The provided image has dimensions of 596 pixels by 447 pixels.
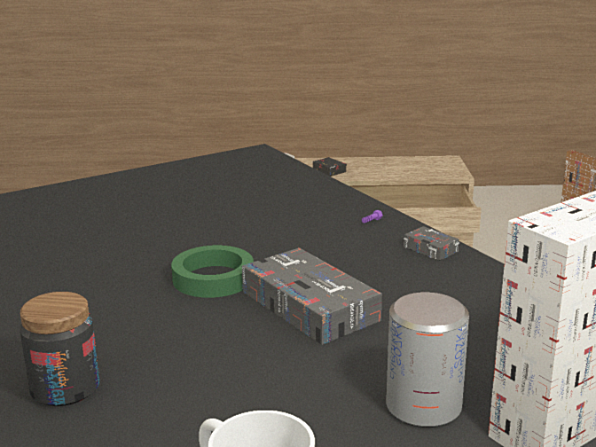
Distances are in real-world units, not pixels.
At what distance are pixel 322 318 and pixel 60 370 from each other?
10.94 inches

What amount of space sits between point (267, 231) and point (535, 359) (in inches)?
23.26

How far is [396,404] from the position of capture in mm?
799

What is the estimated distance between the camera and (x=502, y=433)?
0.763 meters

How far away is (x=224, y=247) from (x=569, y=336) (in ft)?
1.784

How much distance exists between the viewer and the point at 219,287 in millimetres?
1042

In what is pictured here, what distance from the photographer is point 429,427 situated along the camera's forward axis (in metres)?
0.792

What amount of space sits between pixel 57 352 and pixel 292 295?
0.275 metres

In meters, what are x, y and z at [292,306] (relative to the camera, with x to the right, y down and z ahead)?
(-0.007, 0.095, 0.967)

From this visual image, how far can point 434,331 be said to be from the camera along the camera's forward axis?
2.464 feet

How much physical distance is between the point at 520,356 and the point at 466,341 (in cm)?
6.7

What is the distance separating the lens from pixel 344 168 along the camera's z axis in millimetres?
2677

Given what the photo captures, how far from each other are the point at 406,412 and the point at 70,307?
0.338 meters

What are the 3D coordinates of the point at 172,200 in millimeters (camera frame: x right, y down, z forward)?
(-200, -36, 1351)

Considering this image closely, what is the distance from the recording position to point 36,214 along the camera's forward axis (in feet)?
4.279

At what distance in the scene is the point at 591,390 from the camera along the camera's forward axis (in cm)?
74.3

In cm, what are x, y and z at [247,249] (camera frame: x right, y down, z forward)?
(-7.1, 3.6, 117.5)

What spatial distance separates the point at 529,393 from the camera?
2.370 ft
